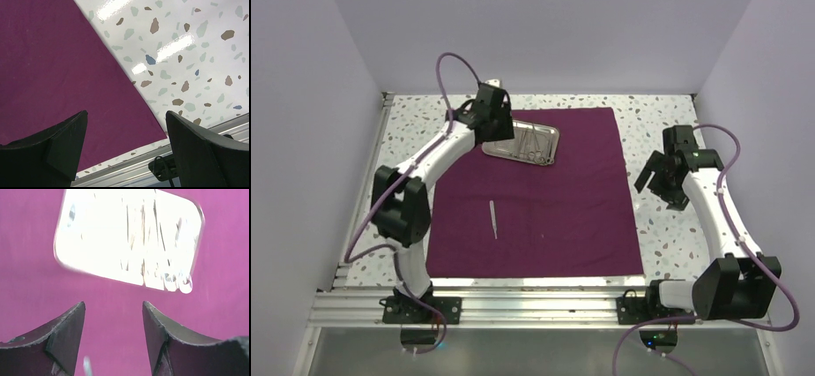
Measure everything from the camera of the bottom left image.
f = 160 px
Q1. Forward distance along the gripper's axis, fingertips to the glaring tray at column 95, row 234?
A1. 15.5 centimetres

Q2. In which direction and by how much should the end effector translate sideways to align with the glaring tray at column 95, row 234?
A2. left: 3.7 centimetres

